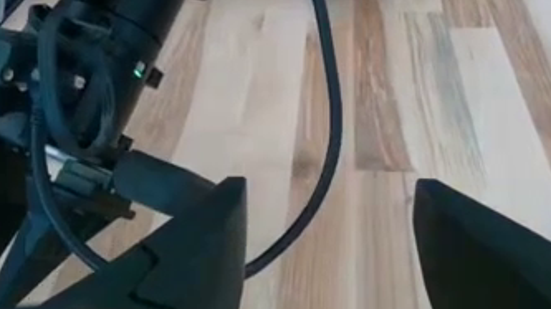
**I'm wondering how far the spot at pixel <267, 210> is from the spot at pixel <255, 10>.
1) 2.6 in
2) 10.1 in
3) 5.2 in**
2

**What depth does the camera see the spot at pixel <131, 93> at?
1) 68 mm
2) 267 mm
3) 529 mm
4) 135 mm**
2

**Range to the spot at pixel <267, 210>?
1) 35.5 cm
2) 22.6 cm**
1

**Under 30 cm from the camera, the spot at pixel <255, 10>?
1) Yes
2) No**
2

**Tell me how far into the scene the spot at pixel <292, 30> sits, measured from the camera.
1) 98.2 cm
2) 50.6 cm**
2

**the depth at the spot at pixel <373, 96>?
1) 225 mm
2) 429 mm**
2

